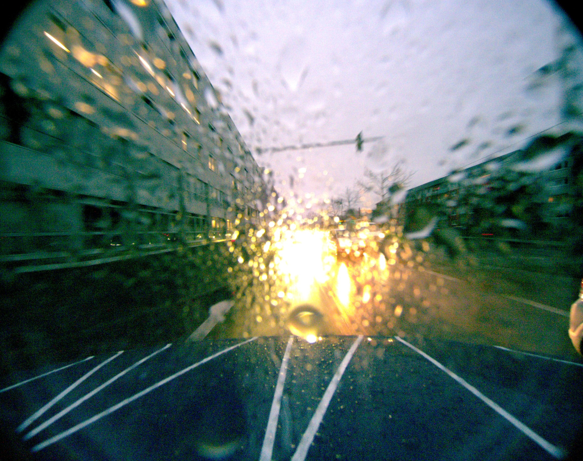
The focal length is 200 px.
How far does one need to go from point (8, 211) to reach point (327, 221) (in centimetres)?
5588

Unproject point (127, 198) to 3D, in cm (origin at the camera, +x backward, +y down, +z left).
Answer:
(-1157, -193, 933)

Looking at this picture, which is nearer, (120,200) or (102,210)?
(102,210)

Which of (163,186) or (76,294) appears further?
(163,186)

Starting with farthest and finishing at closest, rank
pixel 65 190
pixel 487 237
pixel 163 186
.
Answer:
pixel 487 237 > pixel 163 186 > pixel 65 190

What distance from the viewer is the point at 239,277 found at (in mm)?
7706

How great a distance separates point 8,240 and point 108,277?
4.24 meters

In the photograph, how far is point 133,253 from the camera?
1183 cm

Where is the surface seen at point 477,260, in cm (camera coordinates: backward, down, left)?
(-953, 127, -858)

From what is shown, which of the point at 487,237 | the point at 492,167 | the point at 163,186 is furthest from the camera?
the point at 492,167

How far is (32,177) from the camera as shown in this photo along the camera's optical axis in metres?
7.47

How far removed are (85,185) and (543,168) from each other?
60419 millimetres

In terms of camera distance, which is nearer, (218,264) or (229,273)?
(229,273)

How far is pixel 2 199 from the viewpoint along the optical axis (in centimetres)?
766

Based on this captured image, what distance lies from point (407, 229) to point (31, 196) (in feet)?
282

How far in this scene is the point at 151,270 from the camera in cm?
910

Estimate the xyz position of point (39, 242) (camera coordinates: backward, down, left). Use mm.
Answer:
(-8403, 376, 10407)

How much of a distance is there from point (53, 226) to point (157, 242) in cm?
593

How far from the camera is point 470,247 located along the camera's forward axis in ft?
51.4

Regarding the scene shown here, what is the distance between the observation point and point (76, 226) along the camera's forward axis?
9.11 metres

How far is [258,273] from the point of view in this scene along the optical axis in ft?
28.5

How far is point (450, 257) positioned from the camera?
10.4 meters

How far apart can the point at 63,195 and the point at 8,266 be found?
3.16 meters
